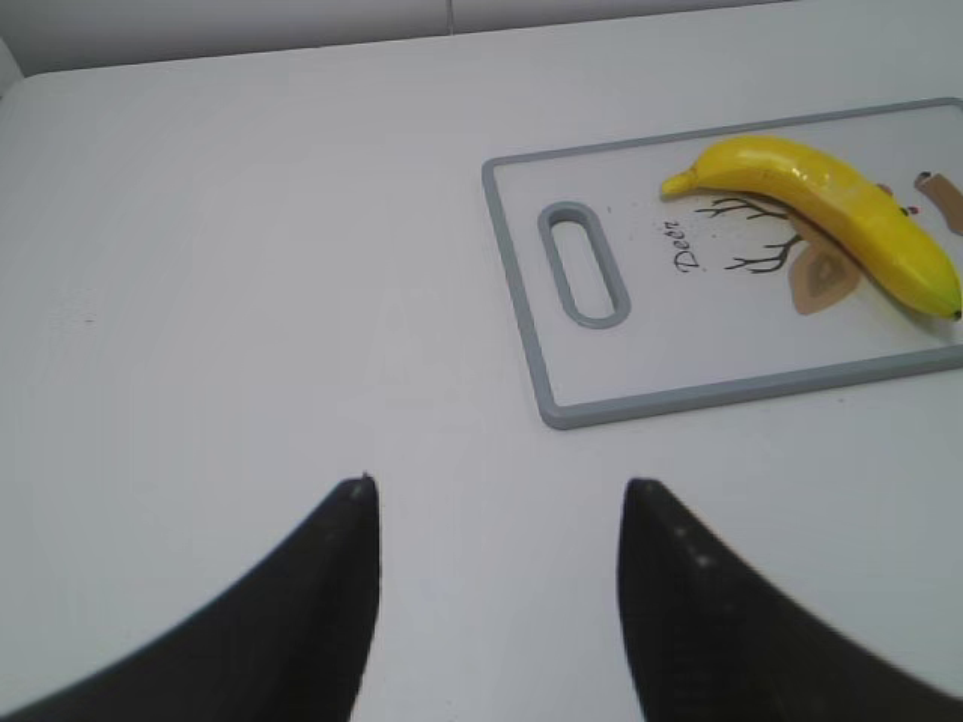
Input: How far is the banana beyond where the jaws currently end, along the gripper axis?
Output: about 375mm
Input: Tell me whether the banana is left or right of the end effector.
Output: right
